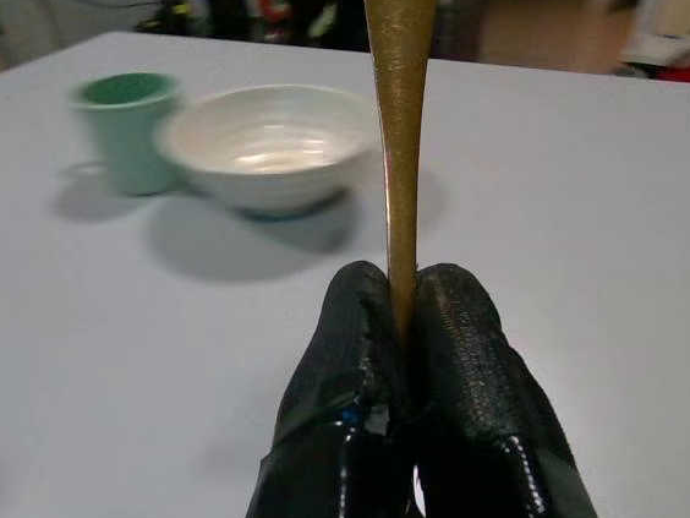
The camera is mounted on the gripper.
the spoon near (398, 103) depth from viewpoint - 10 centimeters
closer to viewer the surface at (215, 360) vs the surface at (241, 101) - the surface at (215, 360)
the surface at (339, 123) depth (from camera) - 38 centimeters
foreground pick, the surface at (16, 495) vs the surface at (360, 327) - the surface at (360, 327)
